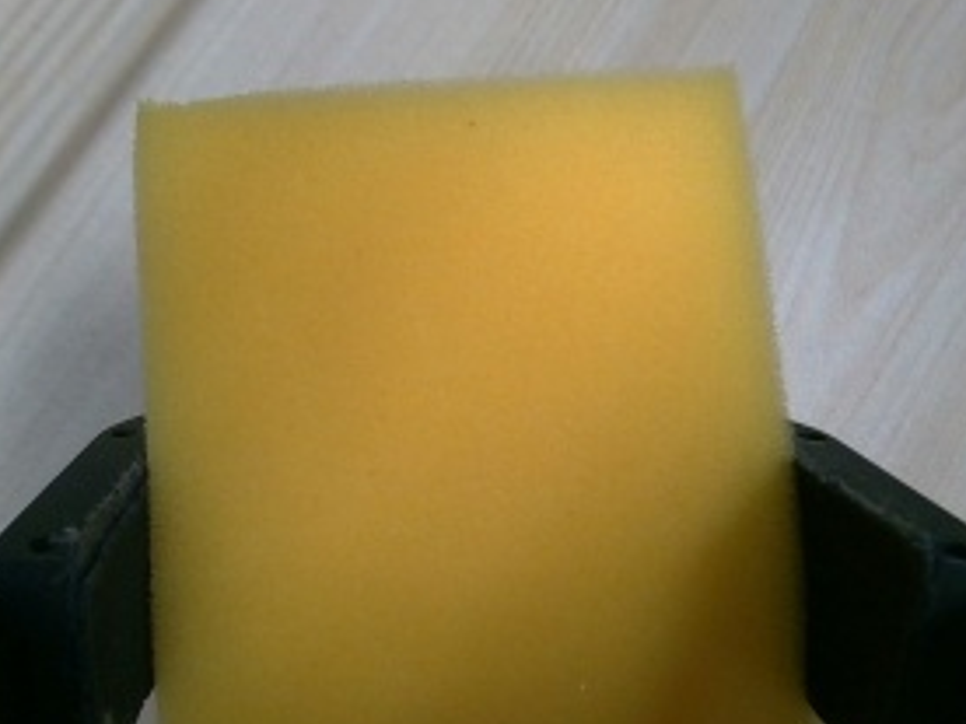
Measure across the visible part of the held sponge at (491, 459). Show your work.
Physical span ≈ 6.3 cm
Opposite edges: (152, 472), (788, 448)
Span in the image = √((788 - 152)² + (472 - 448)²) = 636 px
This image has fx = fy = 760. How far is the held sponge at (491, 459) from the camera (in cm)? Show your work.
Distance from the camera = focal length · physical span / span in the image = 760 · 6.3 / 636 = 7.5 cm
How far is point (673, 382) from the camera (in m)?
0.07
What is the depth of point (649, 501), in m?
0.07
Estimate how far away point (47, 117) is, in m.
0.15
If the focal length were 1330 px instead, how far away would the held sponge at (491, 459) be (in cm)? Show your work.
Distance from the camera = focal length · physical span / span in the image = 1330 · 6.3 / 636 = 13.2 cm
